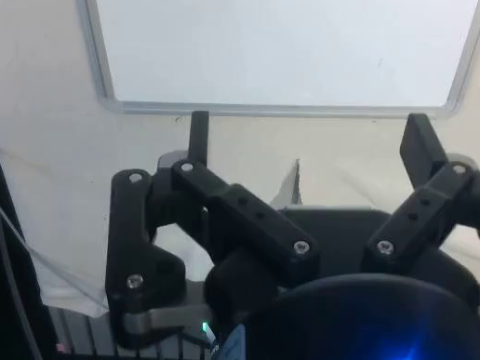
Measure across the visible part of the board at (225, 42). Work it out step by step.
Physical span ~ 39.0 cm
Opposite edges: (87, 42), (476, 42)
Span in pixels = 476 - 87 = 389 px
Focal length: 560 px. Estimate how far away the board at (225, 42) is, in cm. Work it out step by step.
Distance = focal length * physical span / span in pixels = 560 * 39.0 / 389 = 56.1 cm
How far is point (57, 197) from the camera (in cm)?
75.1
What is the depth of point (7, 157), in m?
0.703
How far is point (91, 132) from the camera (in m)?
0.667
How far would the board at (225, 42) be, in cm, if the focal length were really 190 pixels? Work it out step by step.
Distance = focal length * physical span / span in pixels = 190 * 39.0 / 389 = 19.0 cm
